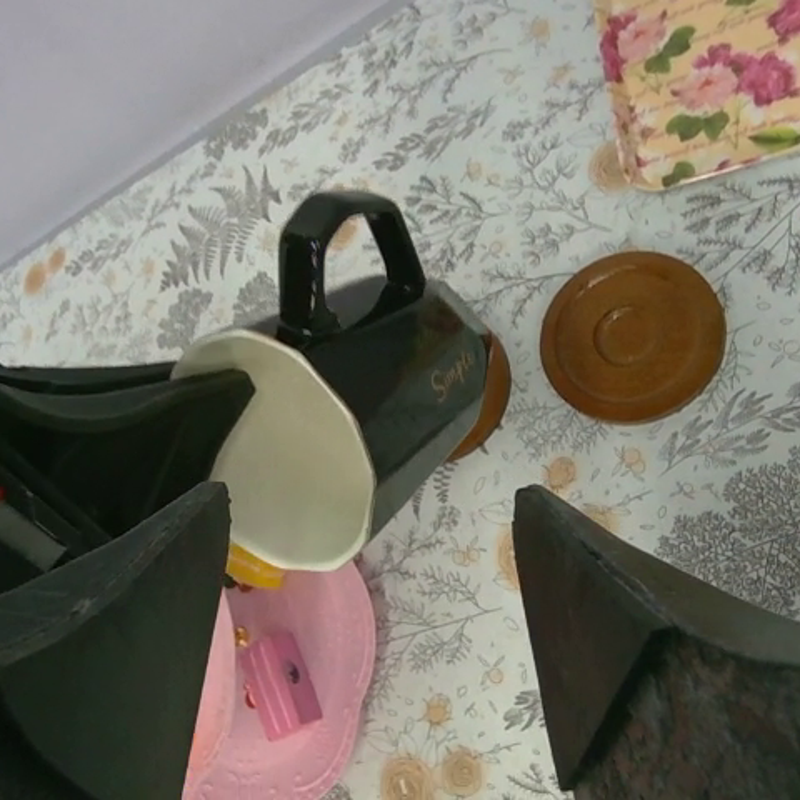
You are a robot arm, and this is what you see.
If we cropped this photo down to only its left half, would the brown saucer near <634, 320> still be in it?

no

After turning the picture upside down, would the dark mug end up nearer the bottom edge than the handle?

no

After turning the picture upside down, would the handle end up nearer the bottom edge than the dark mug?

yes

